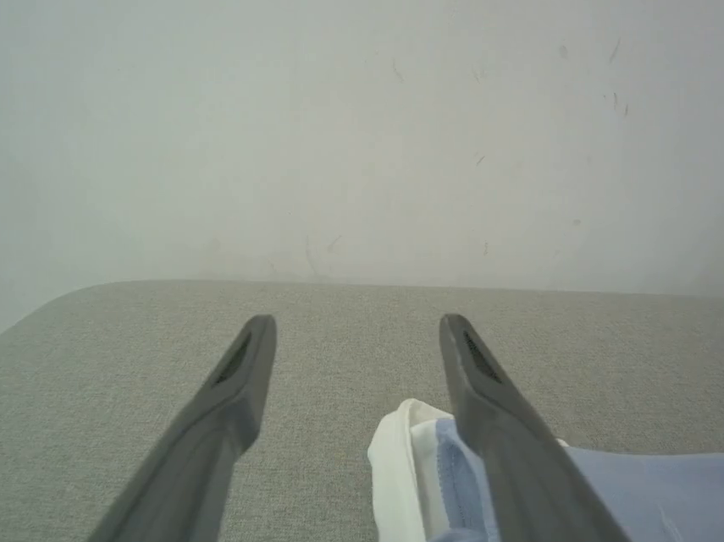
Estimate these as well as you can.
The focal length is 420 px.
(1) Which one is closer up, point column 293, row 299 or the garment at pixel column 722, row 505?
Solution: The garment at pixel column 722, row 505, I think.
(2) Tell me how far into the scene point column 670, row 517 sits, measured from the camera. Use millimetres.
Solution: Approximately 202 millimetres.
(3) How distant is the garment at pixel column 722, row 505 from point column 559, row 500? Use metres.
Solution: About 0.243 metres.
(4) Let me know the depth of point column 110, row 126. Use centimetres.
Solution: 58.3 centimetres.
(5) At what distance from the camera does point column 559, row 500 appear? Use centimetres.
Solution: 5.8 centimetres from the camera.
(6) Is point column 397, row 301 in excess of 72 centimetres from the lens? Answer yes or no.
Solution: no
